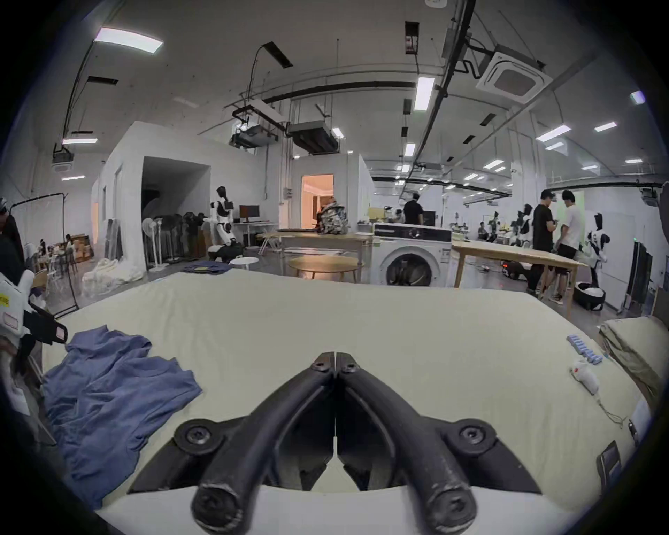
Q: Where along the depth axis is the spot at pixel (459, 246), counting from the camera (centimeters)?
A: 124.9 cm
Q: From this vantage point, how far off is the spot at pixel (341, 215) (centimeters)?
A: 166.2 cm
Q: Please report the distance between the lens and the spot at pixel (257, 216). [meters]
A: 5.608 m
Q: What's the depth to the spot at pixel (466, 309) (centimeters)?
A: 65.0 cm
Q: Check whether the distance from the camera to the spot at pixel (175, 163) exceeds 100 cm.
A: yes
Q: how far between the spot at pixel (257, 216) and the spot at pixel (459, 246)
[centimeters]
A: 561.4 cm
